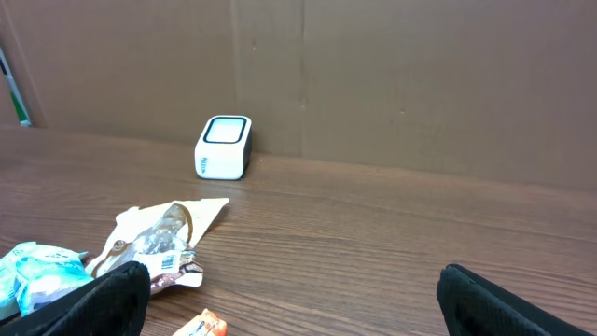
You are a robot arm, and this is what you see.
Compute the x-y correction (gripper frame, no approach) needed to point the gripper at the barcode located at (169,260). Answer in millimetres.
132 to the left, 147 down
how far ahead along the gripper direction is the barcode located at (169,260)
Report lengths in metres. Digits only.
0.171
